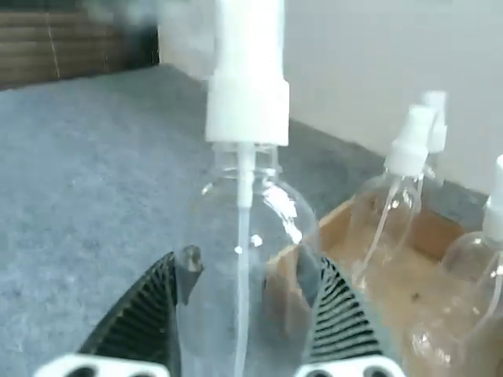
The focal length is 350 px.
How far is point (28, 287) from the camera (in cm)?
25.3
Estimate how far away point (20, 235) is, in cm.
29.5
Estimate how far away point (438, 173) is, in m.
0.431
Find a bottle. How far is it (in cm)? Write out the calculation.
Position in the image: (387, 204)
Edges: (364, 184), (419, 208)
Apparent span = √((419 - 364)² + (208 - 184)²) = 60 px
True span ≈ 3.8 cm
Distance = focal length × true span / apparent span = 350 × 3.8 / 60 = 22.2 cm
